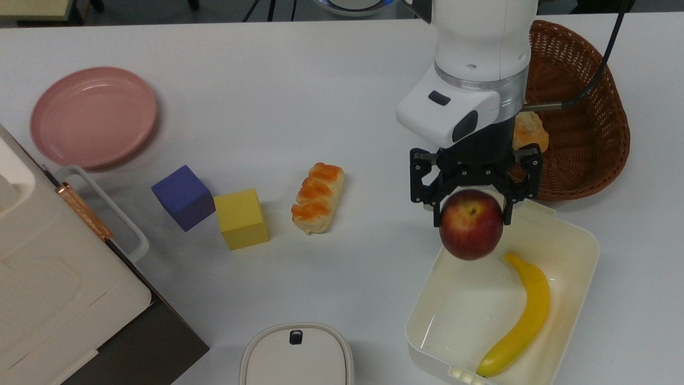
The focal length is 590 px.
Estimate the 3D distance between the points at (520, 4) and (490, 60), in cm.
5.2
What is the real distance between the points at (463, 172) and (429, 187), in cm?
6.1
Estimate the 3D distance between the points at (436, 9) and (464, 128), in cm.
10.3
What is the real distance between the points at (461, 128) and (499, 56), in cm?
6.7
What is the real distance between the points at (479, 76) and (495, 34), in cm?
4.1
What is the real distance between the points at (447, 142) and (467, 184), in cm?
13.7
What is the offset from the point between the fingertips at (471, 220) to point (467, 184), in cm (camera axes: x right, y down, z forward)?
-1.1, -3.7, -5.7
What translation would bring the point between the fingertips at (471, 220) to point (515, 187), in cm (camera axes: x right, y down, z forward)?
4.6, -3.6, -3.8
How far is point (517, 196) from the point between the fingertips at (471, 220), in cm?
7.0
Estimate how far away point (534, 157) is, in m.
0.624
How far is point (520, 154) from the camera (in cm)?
63.0
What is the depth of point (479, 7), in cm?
46.6
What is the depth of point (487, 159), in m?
0.591
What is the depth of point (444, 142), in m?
0.518
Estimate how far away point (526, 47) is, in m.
0.517
